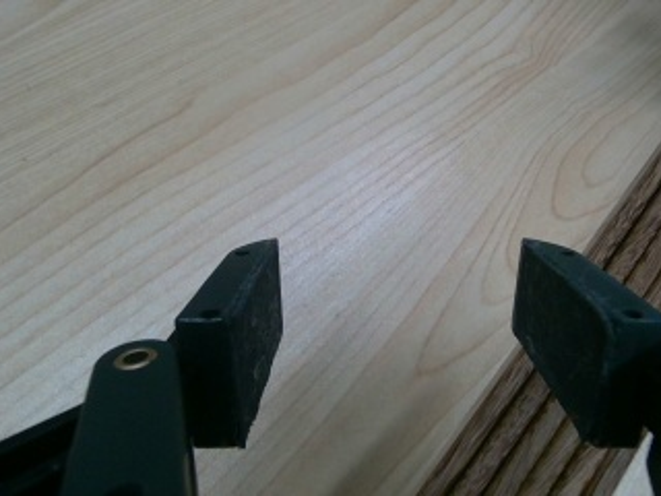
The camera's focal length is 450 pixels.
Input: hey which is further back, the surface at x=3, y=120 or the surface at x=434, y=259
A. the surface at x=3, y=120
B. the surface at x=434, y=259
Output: A
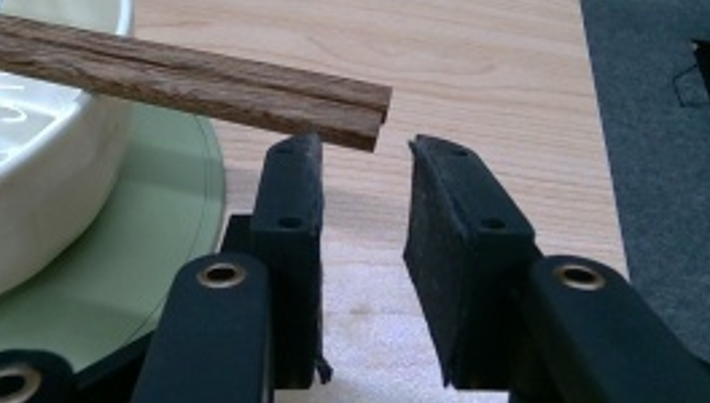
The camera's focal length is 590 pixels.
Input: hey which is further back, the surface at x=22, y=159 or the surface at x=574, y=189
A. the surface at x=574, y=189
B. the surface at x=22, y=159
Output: A
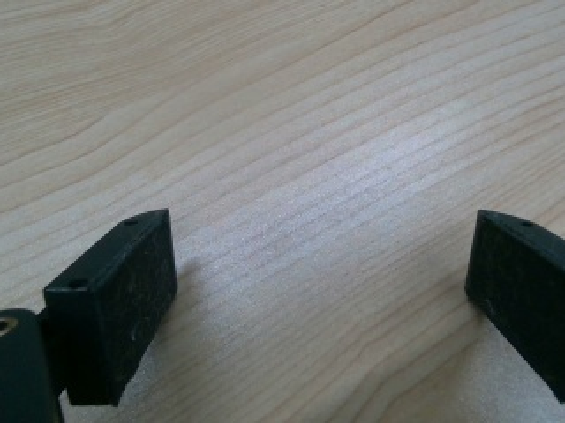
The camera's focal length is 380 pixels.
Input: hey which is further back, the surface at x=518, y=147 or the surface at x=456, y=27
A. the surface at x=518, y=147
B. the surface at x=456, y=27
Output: B
